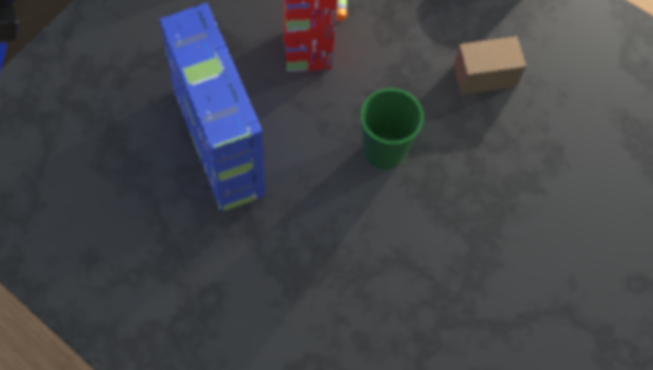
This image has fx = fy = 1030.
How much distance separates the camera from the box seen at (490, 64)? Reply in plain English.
The range from the camera to the box seen at (490, 64) is 1.38 meters.
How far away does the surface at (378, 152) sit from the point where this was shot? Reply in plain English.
The distance from the camera to the surface at (378, 152) comes out to 1.32 meters.
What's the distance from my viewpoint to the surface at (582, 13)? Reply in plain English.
The range from the camera to the surface at (582, 13) is 1.49 meters.
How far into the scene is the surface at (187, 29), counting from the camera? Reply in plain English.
Along the camera's viewing axis, the surface at (187, 29) is 1.22 meters out.
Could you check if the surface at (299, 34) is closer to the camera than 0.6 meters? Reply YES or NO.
NO.
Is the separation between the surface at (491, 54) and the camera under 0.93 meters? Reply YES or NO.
NO.
